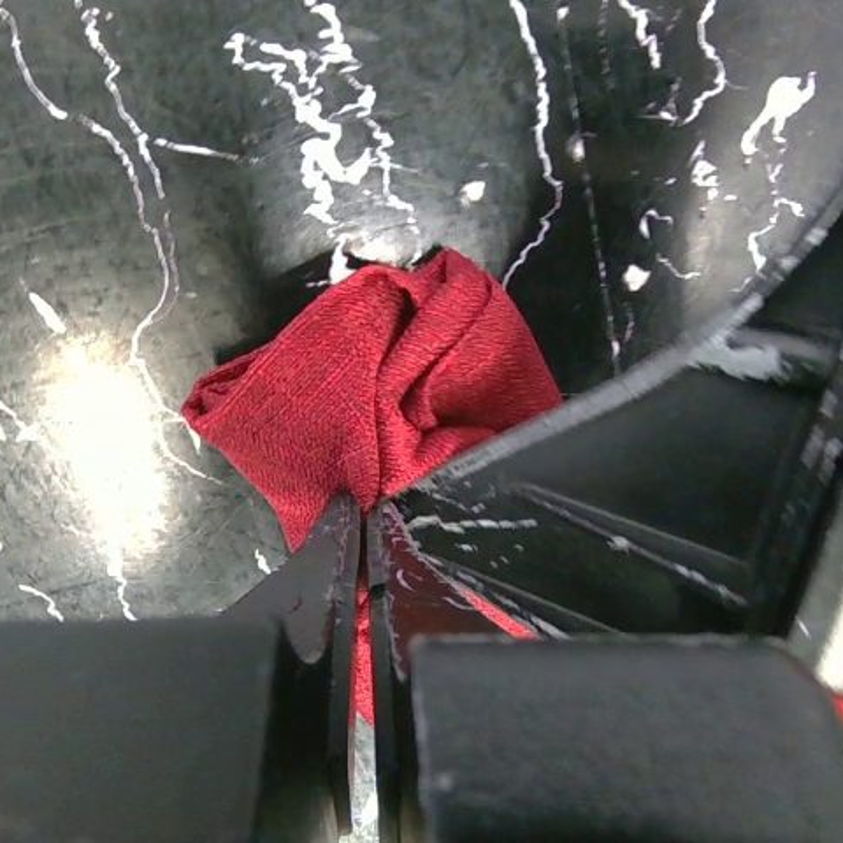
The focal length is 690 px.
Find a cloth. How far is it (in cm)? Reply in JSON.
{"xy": [404, 367], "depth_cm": 15.0}
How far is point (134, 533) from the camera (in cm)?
17.1
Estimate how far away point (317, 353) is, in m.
0.149
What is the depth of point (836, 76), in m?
0.170
